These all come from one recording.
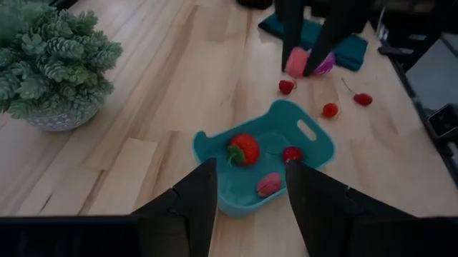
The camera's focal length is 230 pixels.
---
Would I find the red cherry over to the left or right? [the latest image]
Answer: right
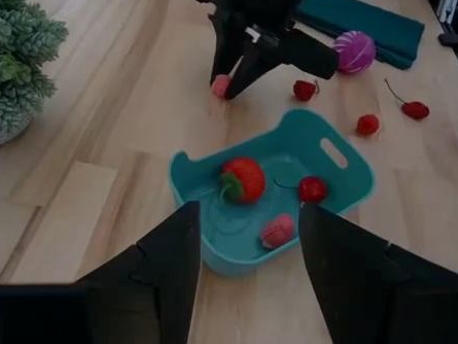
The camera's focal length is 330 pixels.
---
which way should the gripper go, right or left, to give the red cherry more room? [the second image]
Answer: left
